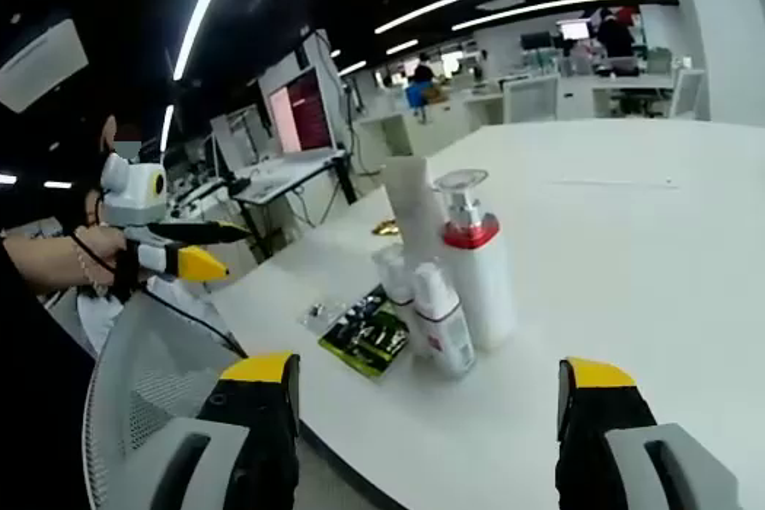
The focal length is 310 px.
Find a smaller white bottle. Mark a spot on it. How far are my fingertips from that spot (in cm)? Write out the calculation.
Where the fingertips would meet: at (440, 339), depth ≈ 12.8 cm
Smaller white bottle: at (437, 306), depth ≈ 21.6 cm
Forward = object depth - fingertip depth = 21.6 - 12.8 = 8.8 cm
Right of the fingertips ≈ 0.5 cm
Down from the fingertips ≈ 1.2 cm
Total distance = sqrt(forward^2 + right^2 + down^2) = sqrt(8.8^2 + 0.5^2 + 1.2^2) = 8.9 cm
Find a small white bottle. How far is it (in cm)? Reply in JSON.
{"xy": [474, 258], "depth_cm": 22.4}
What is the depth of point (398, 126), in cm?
362.2
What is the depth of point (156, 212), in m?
0.24
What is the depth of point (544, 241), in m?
0.41
